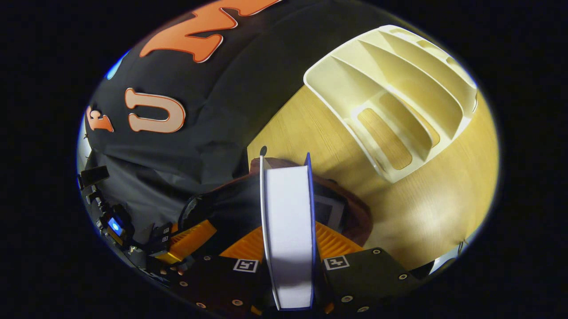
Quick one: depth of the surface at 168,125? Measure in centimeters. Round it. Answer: 41 cm
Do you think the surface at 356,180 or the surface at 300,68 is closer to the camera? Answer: The surface at 356,180
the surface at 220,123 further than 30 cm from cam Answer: Yes
